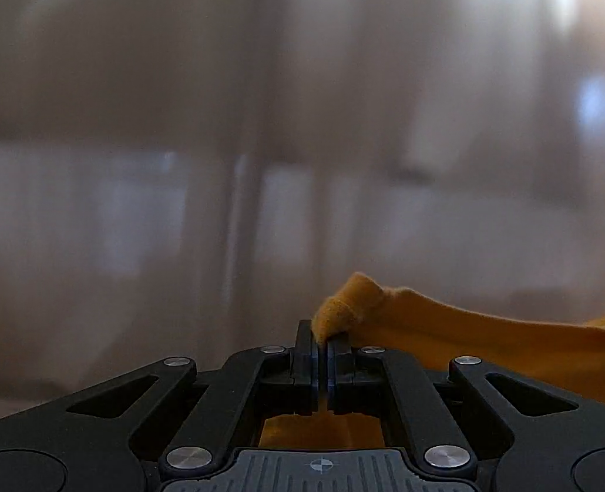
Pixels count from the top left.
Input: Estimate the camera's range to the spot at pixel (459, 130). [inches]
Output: 24.4 inches.
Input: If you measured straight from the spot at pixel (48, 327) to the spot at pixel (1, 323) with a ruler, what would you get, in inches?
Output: 2.8 inches.
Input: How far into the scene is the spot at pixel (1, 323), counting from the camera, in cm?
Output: 47.0 centimetres.
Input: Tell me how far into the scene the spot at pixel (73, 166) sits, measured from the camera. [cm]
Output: 45.7 centimetres.
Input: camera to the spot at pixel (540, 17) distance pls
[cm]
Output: 61.0 centimetres.
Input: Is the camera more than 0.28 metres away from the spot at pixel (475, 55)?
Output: Yes.
